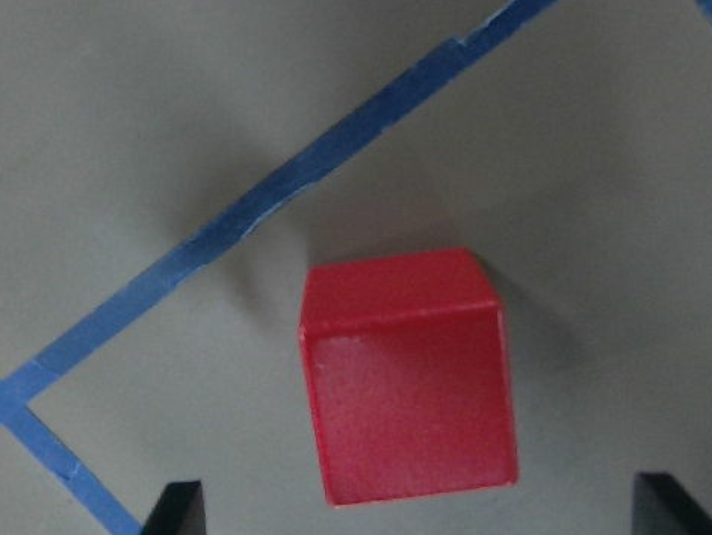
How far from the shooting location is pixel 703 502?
0.234 meters

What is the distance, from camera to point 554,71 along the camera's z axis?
0.635ft

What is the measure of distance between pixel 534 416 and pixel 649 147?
9.0 centimetres

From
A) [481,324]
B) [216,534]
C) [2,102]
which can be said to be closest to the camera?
[481,324]

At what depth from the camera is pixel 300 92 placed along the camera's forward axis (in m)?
0.194

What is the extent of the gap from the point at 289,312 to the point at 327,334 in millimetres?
52

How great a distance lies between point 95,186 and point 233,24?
0.061 meters

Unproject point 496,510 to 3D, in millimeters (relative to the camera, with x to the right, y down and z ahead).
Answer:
(46, 80, 234)

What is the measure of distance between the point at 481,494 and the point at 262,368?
8.4cm

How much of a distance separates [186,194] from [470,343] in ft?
0.307

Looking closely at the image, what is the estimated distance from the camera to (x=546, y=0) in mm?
188

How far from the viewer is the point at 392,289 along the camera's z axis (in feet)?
0.588

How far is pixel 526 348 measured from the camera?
0.217m

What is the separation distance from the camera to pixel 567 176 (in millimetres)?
202

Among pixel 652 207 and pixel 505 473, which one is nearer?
pixel 505 473

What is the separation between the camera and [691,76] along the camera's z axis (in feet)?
0.640

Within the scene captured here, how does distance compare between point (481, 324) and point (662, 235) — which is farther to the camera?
point (662, 235)

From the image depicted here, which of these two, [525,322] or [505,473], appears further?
[525,322]

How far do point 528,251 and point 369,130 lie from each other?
0.059 m

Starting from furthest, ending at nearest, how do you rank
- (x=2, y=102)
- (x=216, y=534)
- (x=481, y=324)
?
(x=216, y=534) → (x=2, y=102) → (x=481, y=324)

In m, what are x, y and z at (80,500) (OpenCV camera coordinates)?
(-0.089, 0.075, 0.230)

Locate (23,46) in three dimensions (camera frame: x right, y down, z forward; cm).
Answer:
(-9.1, -6.1, 19.0)

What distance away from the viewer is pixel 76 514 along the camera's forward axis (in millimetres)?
231
